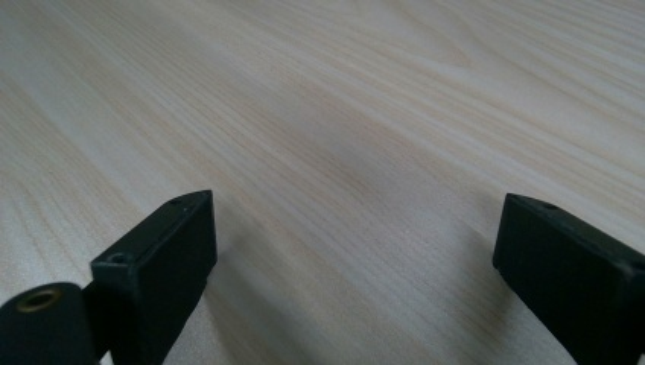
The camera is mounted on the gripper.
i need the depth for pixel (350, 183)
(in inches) Close to 4.5in.
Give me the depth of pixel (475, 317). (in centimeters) Around 9.5cm.
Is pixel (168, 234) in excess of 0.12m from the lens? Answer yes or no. no
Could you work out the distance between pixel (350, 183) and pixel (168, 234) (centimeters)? I'd say 6.6cm.
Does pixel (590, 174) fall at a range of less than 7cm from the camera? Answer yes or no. no
